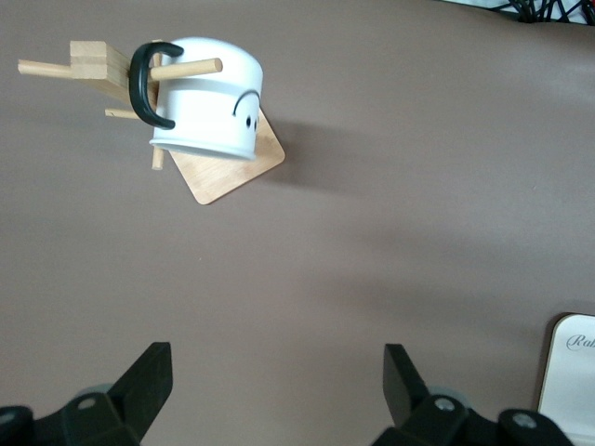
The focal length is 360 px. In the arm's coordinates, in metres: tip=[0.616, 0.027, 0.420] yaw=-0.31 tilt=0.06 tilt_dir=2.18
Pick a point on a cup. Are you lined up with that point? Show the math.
Cup: pixel (205, 116)
Where the gripper would land: (307, 251)
Offset right in the image ≈ -0.070 m
Offset up in the image ≈ 0.147 m
Image right, in the arm's axes = (cos(yaw), sin(yaw)) = (cos(-0.31), sin(-0.31)) = (0.952, -0.305)
Image up, in the arm's axes = (-sin(yaw), cos(yaw)) = (0.305, 0.952)
Move = offset right × image right + offset up × image up = -0.070 × (0.952, -0.305) + 0.147 × (0.305, 0.952) = (-0.022, 0.161) m
Goal = tip + move = (0.616, 0.027) + (-0.022, 0.161) = (0.594, 0.188) m
Distance to move = √((-0.022)² + 0.161²) = 0.162 m
Lined up (within 0.02 m)? 0.162 ≥ 0.02, so no
